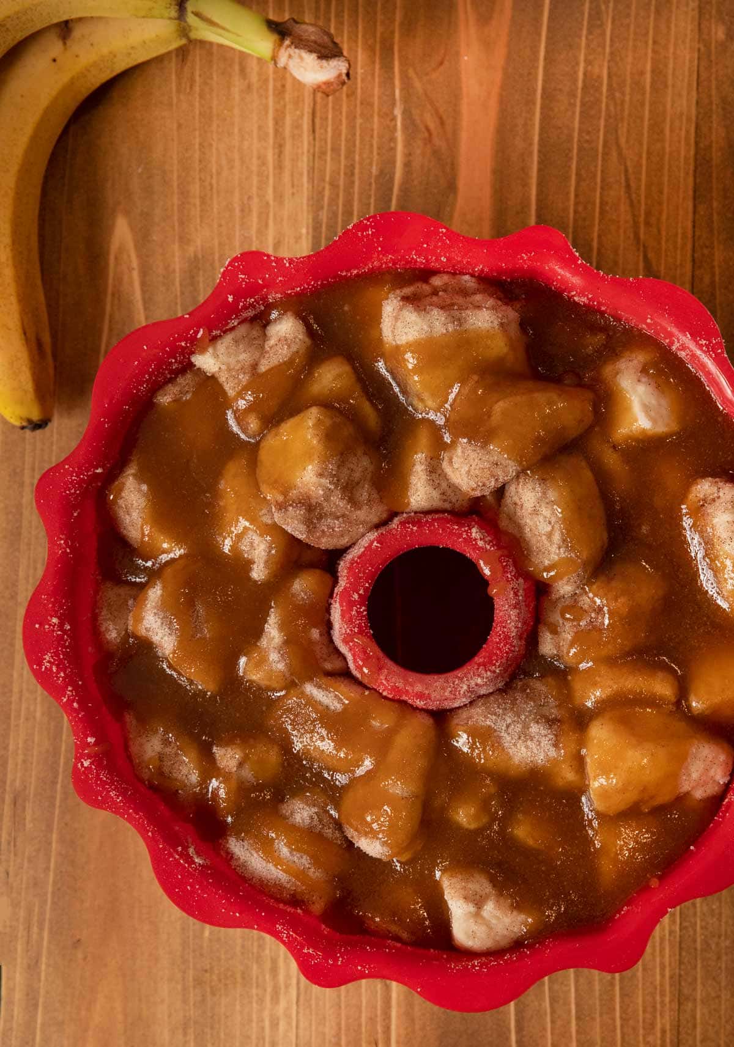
open gripper how much for the bundt pan center tube located at [498, 588]? A rough figure will do. Say it as you would aloud. -> Six centimetres
How far is the bundt pan center tube located at [498, 588] from where the picture was taken? A rough figure will do. Say it as you would aloud. -> Forty-eight centimetres
